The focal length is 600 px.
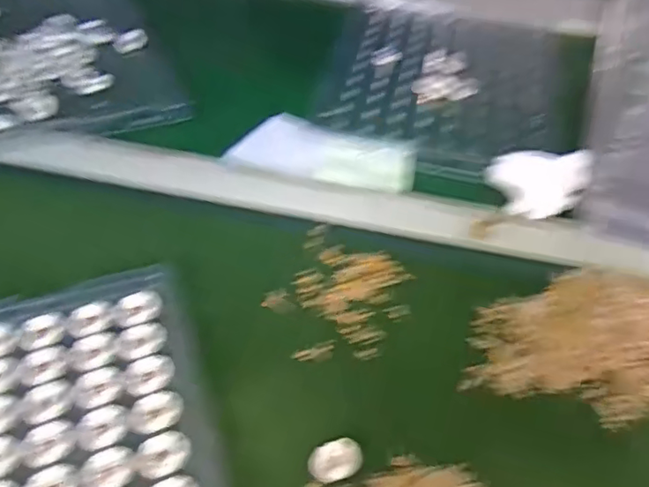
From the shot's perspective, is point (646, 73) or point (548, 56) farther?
point (548, 56)

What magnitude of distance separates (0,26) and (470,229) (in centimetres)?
66.1

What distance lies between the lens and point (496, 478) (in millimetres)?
395

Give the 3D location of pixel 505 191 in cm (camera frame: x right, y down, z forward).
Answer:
(16.0, -4.5, 53.3)

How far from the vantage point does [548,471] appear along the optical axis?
39.3 centimetres

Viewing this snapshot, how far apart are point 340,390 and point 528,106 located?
0.424 meters

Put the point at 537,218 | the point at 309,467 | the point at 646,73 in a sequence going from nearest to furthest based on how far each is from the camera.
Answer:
the point at 309,467 → the point at 646,73 → the point at 537,218

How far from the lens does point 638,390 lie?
1.349ft

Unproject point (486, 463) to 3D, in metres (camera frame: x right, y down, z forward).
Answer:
(0.107, 0.145, 0.398)

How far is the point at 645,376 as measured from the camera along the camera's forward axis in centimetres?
41.1

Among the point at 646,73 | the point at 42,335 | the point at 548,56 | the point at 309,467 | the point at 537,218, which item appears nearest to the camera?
the point at 309,467

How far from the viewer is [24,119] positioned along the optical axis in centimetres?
57.1

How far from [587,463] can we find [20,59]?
0.668 m

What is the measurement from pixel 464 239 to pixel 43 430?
345 mm

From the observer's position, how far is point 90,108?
606 millimetres

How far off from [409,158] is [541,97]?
0.210m

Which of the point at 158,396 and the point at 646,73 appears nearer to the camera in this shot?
the point at 158,396

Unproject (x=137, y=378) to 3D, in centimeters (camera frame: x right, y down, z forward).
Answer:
(-12.4, 8.9, 39.9)

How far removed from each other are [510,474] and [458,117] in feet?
1.252

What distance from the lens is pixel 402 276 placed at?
47.1cm

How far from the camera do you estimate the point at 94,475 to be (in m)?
0.354

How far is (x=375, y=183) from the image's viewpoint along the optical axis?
564mm

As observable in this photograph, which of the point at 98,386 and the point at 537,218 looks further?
the point at 537,218
